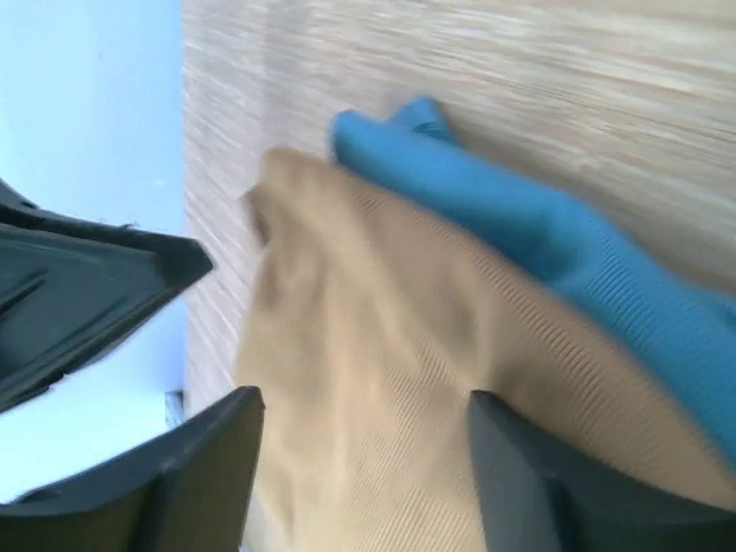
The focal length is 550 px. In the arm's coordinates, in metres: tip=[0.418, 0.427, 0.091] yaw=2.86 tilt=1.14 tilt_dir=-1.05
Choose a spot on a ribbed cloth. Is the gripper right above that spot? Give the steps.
Ribbed cloth: at (735, 362)
Spot straight below the gripper: (423, 387)
Gap right in the image ≈ 0.073 m
Gap up in the image ≈ 0.020 m
Image right, in the arm's axes = (cos(yaw), sin(yaw)) = (cos(2.86), sin(2.86)) = (-0.961, 0.278)
Image up, in the arm's axes = (-sin(yaw), cos(yaw)) = (-0.278, -0.961)
Move = gap right · image right + gap up · image up = 0.073 · (-0.961, 0.278) + 0.020 · (-0.278, -0.961) = (-0.076, 0.001) m
Target = tip + move = (0.418, 0.427) + (-0.076, 0.001) = (0.342, 0.428) m
Distance to move = √((-0.076)² + 0.001²) = 0.076 m
Lined up (within 0.02 m)? 0.076 ≥ 0.02, so no
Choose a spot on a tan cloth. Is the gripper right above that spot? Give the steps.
Tan cloth: at (386, 316)
Spot straight below the gripper: (423, 387)
Gap right in the image ≈ -0.015 m
Gap up in the image ≈ 0.020 m
Image right, in the arm's axes = (cos(yaw), sin(yaw)) = (cos(2.86), sin(2.86)) = (-0.961, 0.278)
Image up, in the arm's axes = (-sin(yaw), cos(yaw)) = (-0.278, -0.961)
Move = gap right · image right + gap up · image up = -0.015 · (-0.961, 0.278) + 0.020 · (-0.278, -0.961) = (0.009, -0.023) m
Target = tip + move = (0.418, 0.427) + (0.009, -0.023) = (0.427, 0.404) m
Distance to move = √(0.009² + (-0.023)²) = 0.025 m
Lined up (within 0.02 m)? 0.025 ≥ 0.02, so no
